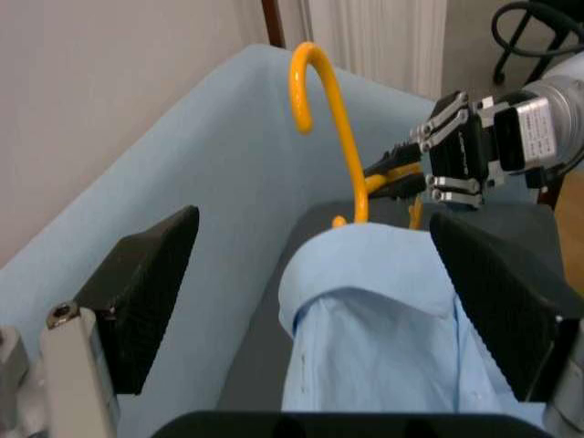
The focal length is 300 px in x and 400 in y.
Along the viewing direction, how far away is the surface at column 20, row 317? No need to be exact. approx. 36 centimetres
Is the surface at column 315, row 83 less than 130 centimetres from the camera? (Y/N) Y
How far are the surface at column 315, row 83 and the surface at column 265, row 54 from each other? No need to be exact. approx. 15 centimetres
